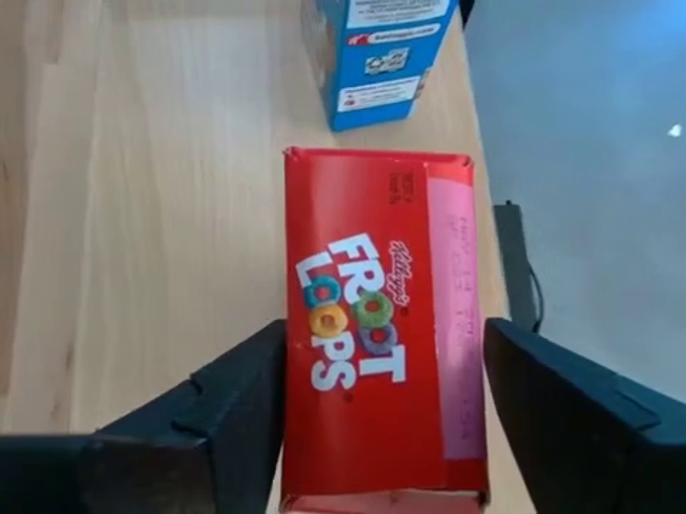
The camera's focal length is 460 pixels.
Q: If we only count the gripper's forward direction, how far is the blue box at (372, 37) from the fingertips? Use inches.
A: 3.6 in
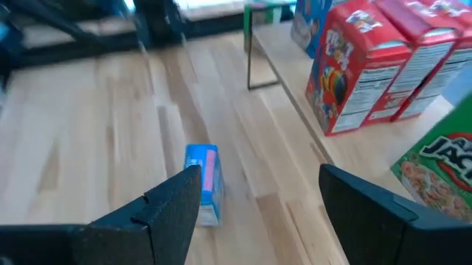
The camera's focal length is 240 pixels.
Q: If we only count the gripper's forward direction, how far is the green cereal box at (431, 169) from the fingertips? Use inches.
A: 3.5 in
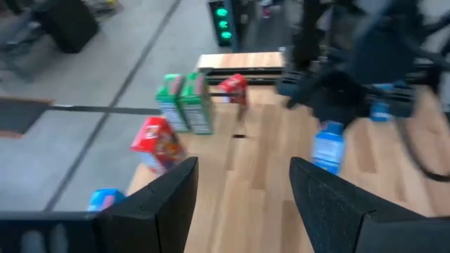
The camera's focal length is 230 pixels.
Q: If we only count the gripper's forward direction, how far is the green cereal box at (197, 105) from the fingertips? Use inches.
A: 13.2 in
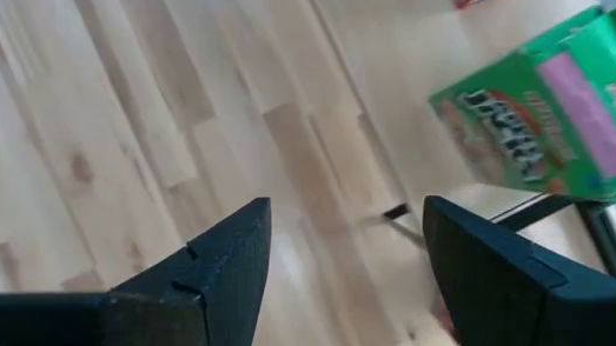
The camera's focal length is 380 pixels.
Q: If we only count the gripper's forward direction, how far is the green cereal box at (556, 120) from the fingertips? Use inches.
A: 2.3 in
